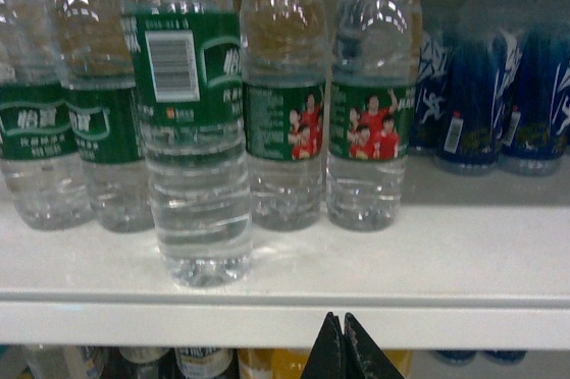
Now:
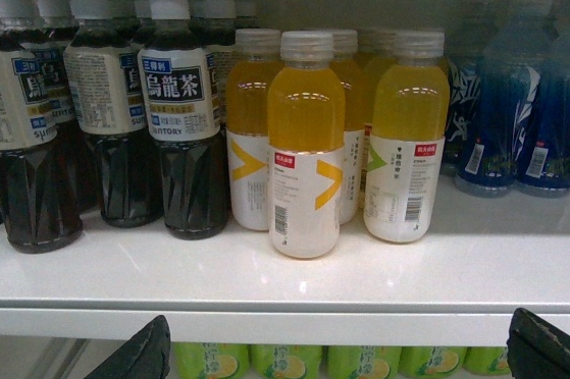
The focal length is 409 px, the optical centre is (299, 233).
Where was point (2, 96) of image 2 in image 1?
[69, 367]
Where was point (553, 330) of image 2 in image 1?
on the gripper
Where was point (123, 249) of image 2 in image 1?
out of view
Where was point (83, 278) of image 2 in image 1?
out of view
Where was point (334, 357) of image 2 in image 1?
out of view
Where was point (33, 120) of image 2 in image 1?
[89, 372]
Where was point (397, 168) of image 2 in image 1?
out of view
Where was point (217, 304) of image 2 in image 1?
out of view
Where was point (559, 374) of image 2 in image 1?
on the gripper
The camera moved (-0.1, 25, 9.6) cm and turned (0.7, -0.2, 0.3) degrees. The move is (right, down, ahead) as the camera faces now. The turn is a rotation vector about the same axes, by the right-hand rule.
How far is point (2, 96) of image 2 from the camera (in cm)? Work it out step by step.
Match in image 1: (69, 367)
Lens distortion: small
With the camera's turn undone = (69, 367) rotated by (-0.7, 0.2, -0.3) degrees = (71, 373)
Shift in y = 373 − 96 = 277 px
Pixels from centre = 373 − 233 = 140 px
Depth = (focal length × move down − pixels from centre × move ahead) / shift = (409 × 25 − 140 × 9.6) / 277 = (10225 − 1344) / 277 = 8881 / 277 = 32.1 cm
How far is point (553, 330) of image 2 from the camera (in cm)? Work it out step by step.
Match in image 1: it moves with the camera, so can't triangulate
Depth by eye ≈ 8.8 cm
